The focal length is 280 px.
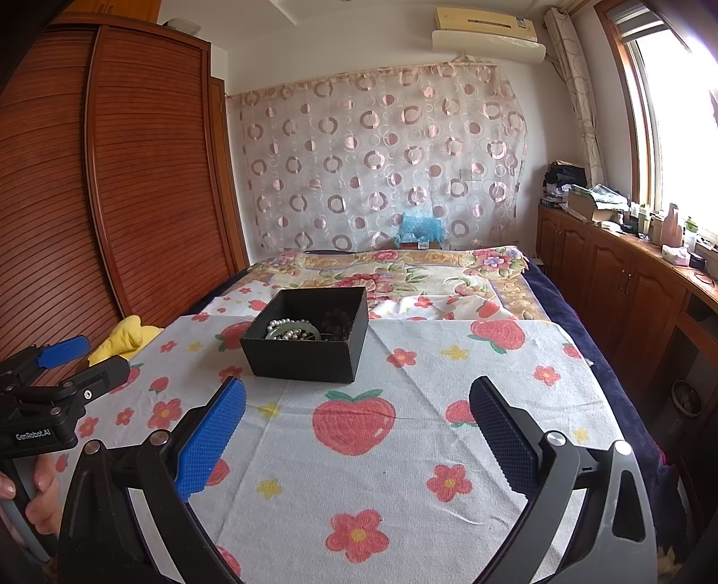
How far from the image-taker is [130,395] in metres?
0.279

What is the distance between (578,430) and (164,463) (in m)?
0.300

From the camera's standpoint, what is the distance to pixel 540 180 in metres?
1.654

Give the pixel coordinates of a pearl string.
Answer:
(285,336)

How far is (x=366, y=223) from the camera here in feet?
6.904

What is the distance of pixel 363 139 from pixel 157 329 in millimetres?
1846

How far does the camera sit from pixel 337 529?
0.149 metres

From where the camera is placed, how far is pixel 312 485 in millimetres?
186

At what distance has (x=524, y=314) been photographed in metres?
0.841

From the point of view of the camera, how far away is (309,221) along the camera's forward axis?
2.168 m

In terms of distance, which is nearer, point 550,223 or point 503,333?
point 503,333

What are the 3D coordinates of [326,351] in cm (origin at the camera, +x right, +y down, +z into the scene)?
(-3.1, 4.8, 27.4)

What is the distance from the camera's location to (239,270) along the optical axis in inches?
56.31

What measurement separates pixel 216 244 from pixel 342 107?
1.393 meters

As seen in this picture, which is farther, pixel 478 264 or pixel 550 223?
pixel 550 223

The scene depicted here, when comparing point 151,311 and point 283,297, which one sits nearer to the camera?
point 283,297

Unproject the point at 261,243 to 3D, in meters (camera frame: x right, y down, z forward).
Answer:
(-0.852, -0.524, 2.317)

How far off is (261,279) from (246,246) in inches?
51.14
